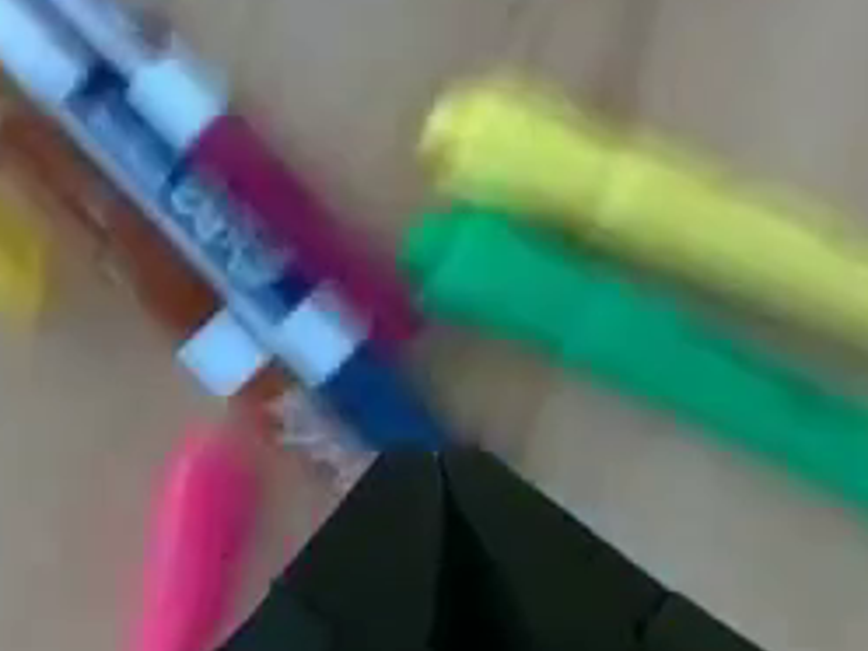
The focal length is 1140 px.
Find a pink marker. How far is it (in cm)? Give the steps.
Location: (204, 512)
Edge pixels: (146, 570), (232, 587)
Size in the image = √((232 - 146)² + (587 - 570)²) = 88 px
Physical size ≈ 1.4 cm
Distance = focal length · physical size / size in the image = 1140 · 1.4 / 88 = 18.1 cm
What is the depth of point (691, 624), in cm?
7.1
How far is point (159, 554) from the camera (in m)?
0.18
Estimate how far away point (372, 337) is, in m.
0.18
